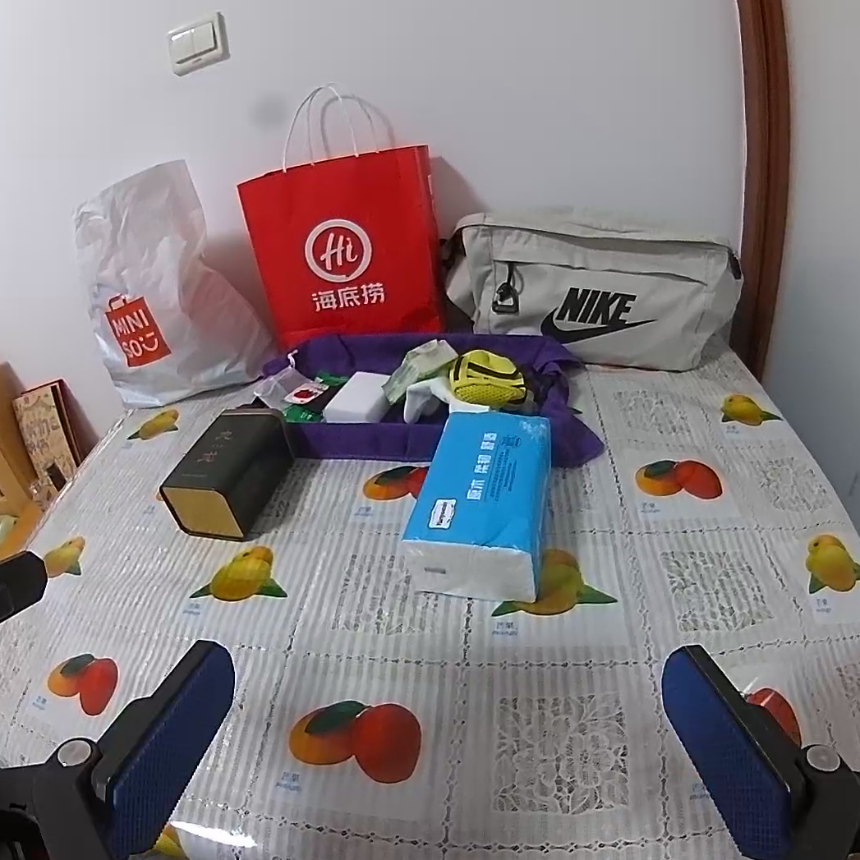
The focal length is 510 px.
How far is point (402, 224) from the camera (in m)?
0.544
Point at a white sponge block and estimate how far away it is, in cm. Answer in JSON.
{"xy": [358, 403], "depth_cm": 50.8}
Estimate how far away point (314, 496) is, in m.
0.461
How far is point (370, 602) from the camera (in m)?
0.363
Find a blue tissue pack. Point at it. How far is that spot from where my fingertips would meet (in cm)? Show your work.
Where the fingertips would meet: pixel (453, 640), depth ≈ 12.9 cm
Blue tissue pack: pixel (472, 537), depth ≈ 32.6 cm
Forward = object depth − fingertip depth = 32.6 − 12.9 = 19.7 cm
Right of the fingertips ≈ 1.4 cm
Down from the fingertips ≈ -1.3 cm
Distance = √(forward² + right² + down²) = √(19.7² + 1.4² + (-1.3)²) = 19.8 cm
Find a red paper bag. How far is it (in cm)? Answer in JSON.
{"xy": [345, 233], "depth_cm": 54.9}
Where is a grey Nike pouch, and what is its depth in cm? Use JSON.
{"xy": [627, 292], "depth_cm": 53.2}
